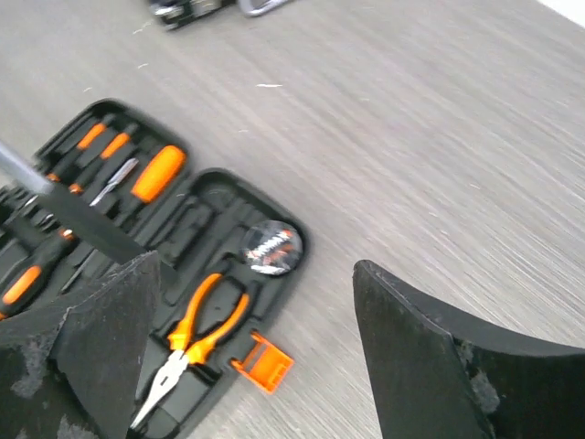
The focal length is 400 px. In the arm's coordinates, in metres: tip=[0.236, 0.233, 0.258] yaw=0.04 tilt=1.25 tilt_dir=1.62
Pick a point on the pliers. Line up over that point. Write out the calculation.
Pliers: pixel (186, 356)
Going straight down, the gripper lands at: (271, 326)
Gap right in the picture ≈ -0.076 m
Gap up in the picture ≈ -0.024 m
Picture right, in the arm's axes = (cos(yaw), sin(yaw)) = (cos(0.04), sin(0.04)) = (0.999, 0.040)
Picture up, in the arm's axes = (-sin(yaw), cos(yaw)) = (-0.040, 0.999)
Move = gap right × picture right + gap up × picture up = -0.076 × (0.999, 0.040) + (-0.024) × (-0.040, 0.999) = (-0.075, -0.027) m
Target = tip + move = (0.236, 0.233) + (-0.075, -0.027) = (0.161, 0.206) m
Length of the move = √((-0.075)² + (-0.027)²) = 0.080 m
Lined up before the move (within 0.02 m)? 0.080 ≥ 0.02, so no
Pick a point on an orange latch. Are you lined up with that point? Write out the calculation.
Orange latch: pixel (264, 368)
Going straight down, the gripper lands at: (271, 326)
Gap right in the picture ≈ -0.007 m
Gap up in the picture ≈ -0.034 m
Picture right, in the arm's axes = (cos(yaw), sin(yaw)) = (cos(0.04), sin(0.04)) = (0.999, 0.040)
Picture up, in the arm's axes = (-sin(yaw), cos(yaw)) = (-0.040, 0.999)
Move = gap right × picture right + gap up × picture up = -0.007 × (0.999, 0.040) + (-0.034) × (-0.040, 0.999) = (-0.006, -0.034) m
Target = tip + move = (0.236, 0.233) + (-0.006, -0.034) = (0.230, 0.199) m
Length of the move = √((-0.006)² + (-0.034)²) = 0.035 m
Lined up (within 0.02 m)? 0.035 ≥ 0.02, so no
